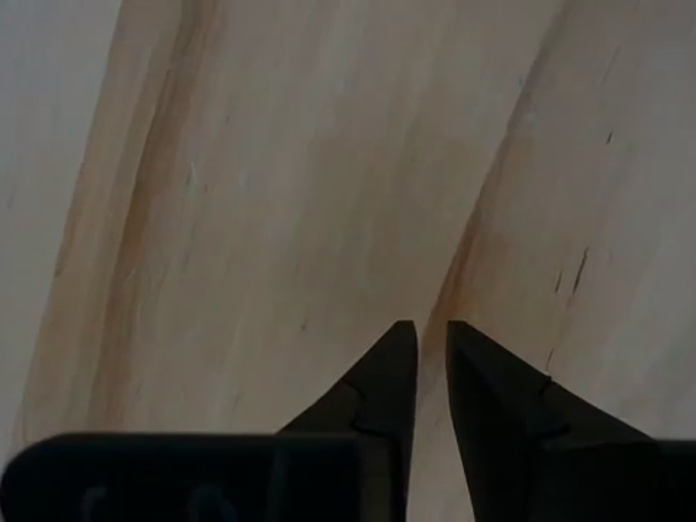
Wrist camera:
The depth of the point at (103,202) is 12.0 cm.
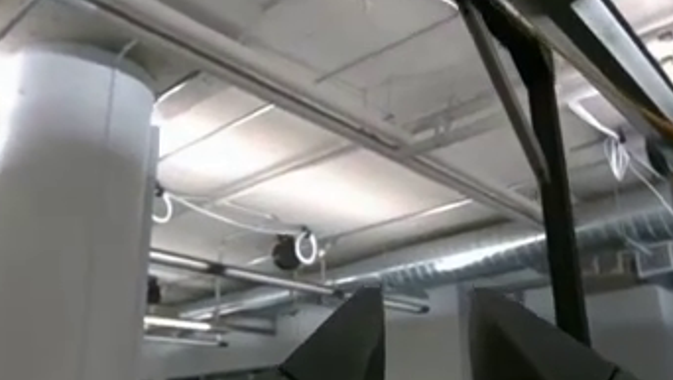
The depth of the point at (353,325) is 8.8 cm.
